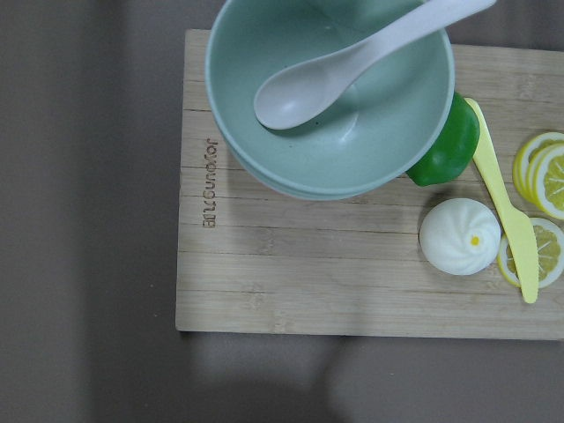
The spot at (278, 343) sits 35 cm from the camera.
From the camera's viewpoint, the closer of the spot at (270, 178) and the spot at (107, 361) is the spot at (270, 178).
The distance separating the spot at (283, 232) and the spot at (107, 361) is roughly 18 cm.
